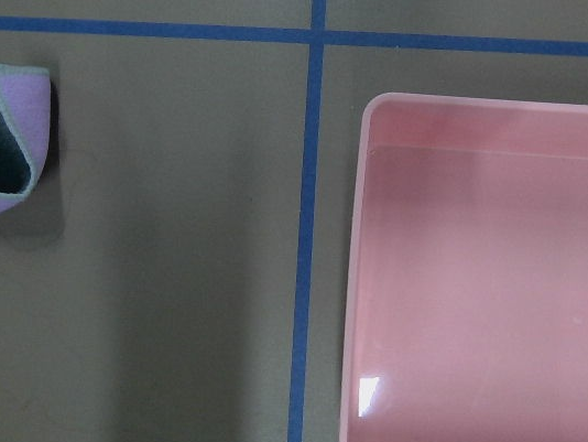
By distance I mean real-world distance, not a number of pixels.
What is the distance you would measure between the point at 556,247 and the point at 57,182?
1.170 ft

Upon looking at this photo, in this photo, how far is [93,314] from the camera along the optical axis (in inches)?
14.60

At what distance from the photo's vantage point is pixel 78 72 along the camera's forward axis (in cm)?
37.1

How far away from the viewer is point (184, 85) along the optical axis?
36.7cm

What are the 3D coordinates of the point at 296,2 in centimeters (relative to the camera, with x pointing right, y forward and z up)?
(0.2, 36.2, 15.6)

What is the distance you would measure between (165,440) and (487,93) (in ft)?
1.100

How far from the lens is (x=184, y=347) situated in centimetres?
36.7

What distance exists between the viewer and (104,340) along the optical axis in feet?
1.215

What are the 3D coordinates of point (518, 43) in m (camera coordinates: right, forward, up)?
(0.159, 0.353, 0.126)

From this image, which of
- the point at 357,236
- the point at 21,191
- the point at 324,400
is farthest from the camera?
the point at 324,400

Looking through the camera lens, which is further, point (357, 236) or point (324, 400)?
point (324, 400)

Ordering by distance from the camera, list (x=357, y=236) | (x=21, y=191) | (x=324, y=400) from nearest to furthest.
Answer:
(x=357, y=236), (x=21, y=191), (x=324, y=400)

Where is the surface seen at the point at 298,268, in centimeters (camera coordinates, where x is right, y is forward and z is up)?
(0.4, 36.2, -3.4)

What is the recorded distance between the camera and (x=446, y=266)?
0.353 metres

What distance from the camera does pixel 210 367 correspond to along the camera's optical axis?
36.6 centimetres

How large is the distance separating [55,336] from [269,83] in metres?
0.237

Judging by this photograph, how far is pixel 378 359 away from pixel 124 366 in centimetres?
17.9

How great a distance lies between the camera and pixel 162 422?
0.368 meters

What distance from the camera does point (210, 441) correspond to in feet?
1.199

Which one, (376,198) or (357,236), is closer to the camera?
(357,236)

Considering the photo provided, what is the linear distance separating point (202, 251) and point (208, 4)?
17.7 cm

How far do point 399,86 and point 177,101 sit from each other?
0.159 m

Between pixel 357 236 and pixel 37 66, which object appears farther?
pixel 37 66
